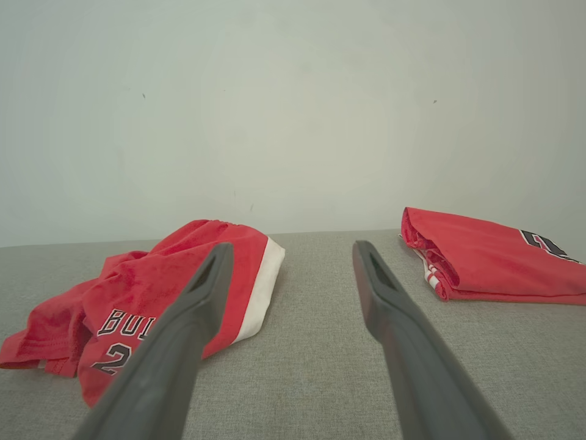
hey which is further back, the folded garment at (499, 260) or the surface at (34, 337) folded garment at (499, 260)
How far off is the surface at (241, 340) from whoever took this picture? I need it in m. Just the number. 0.273
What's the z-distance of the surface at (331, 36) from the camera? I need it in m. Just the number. 0.570
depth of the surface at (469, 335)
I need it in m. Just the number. 0.262
